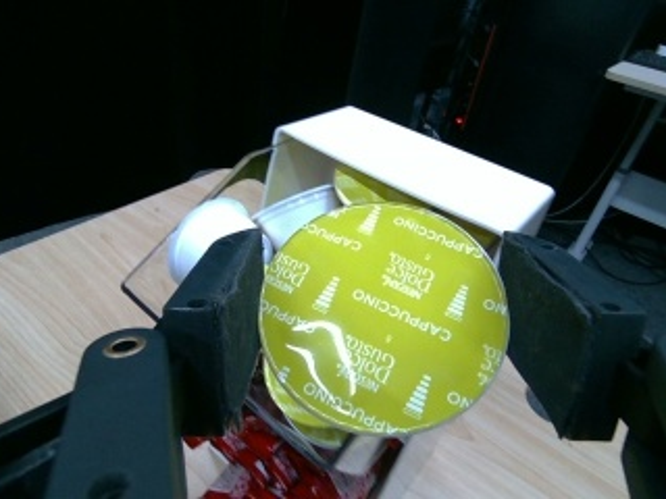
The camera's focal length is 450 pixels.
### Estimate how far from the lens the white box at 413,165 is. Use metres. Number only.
0.229

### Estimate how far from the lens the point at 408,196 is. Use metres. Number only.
0.225

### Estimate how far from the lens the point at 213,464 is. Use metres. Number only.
0.348

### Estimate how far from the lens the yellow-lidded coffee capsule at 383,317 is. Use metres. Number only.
0.101

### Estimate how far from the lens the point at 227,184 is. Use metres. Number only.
0.233

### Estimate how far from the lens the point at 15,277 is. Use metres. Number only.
0.477

